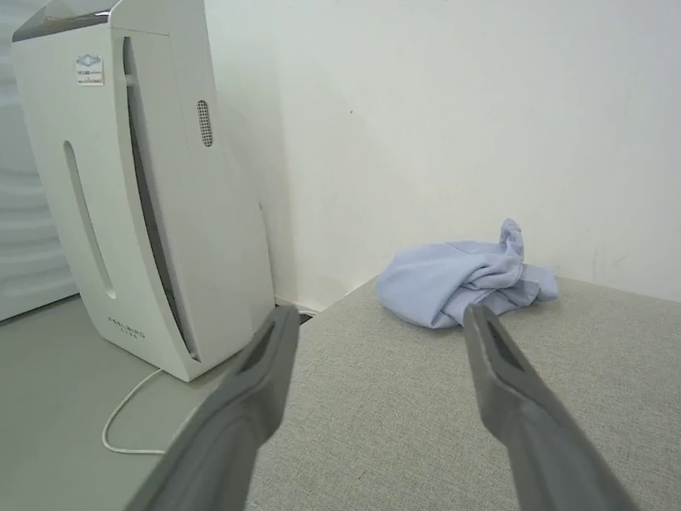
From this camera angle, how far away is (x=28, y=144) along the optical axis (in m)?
1.192

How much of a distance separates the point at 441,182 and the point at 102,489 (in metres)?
0.833

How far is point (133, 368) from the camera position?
1.080m

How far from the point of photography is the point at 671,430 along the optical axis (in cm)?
26.8

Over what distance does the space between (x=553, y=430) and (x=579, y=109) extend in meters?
0.701

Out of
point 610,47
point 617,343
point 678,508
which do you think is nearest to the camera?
point 678,508

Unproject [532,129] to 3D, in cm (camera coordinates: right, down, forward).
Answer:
(32.8, -21.6, 66.5)

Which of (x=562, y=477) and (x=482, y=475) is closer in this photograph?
(x=562, y=477)

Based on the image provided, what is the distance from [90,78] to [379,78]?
50.4 centimetres

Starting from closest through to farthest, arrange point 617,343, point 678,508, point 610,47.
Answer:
1. point 678,508
2. point 617,343
3. point 610,47

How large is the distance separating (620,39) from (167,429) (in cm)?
106.9

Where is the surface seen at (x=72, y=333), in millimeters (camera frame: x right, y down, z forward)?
(-764, 223, 1263)

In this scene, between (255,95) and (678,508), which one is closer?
(678,508)

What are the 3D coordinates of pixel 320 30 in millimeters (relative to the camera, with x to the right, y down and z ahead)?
(-41, -469, 862)

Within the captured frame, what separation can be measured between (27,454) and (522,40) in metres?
1.176

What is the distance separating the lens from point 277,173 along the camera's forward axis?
42.40 inches

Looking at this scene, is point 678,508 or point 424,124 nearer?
point 678,508

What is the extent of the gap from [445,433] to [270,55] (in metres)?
0.918

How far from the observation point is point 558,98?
0.626 meters

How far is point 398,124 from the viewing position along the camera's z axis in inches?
32.38

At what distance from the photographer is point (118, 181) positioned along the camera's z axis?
2.543ft

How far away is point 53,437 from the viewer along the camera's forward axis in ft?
2.879

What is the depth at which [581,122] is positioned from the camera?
2.021 ft
